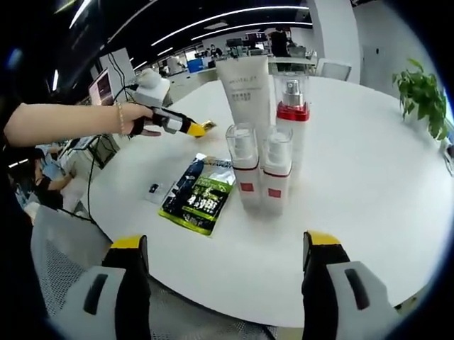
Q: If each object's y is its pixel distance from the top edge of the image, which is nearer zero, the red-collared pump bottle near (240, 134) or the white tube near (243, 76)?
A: the white tube
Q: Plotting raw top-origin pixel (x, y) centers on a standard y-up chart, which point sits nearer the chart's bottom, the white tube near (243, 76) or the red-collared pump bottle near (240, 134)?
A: the white tube
